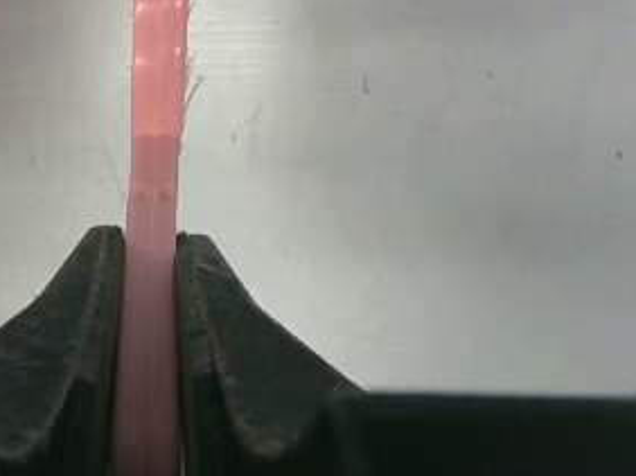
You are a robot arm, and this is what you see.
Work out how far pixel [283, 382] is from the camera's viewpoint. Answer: 8.4 cm
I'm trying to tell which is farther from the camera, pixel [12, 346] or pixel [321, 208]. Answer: pixel [321, 208]
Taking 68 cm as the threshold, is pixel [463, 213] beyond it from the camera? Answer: no
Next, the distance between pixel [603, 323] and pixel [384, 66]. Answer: 14.8 cm
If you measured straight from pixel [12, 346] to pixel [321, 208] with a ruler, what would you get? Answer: 33.6 cm
